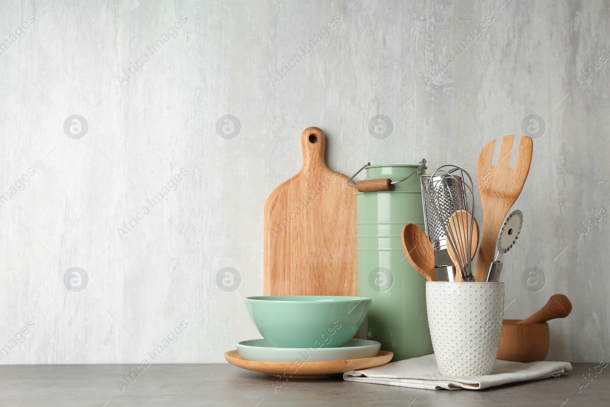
Next: overall length of the wooden serving plate at pixel (307,365). Answer in a sentence. The span of the wooden serving plate at pixel (307,365) along its longest direction is 233 mm.
How far should the jaws open to grab the wooden fork spatula? Answer in a sentence. The true width of the wooden fork spatula is 57 mm.
Give an estimate of the overall length of the white linen napkin. Answer in a sentence. The longest measurement of the white linen napkin is around 326 mm.
What's the 3D distance the mint green plate at pixel (307,354) to the white linen napkin at pixel (437,380)? Answer in a sentence. The Euclidean distance from the mint green plate at pixel (307,354) to the white linen napkin at pixel (437,380) measures 185 mm.
The mint green milk can or the mint green plate at pixel (307,354): which one's larger? Answer in a sentence. Comparing the real dimensions of the mint green milk can and the mint green plate at pixel (307,354), the bigger is the mint green milk can.
How much distance separates the camera from the wooden serving plate at pixel (307,365)? Answer in a sentence. The estimated depth of the wooden serving plate at pixel (307,365) from the camera is 1090 mm.
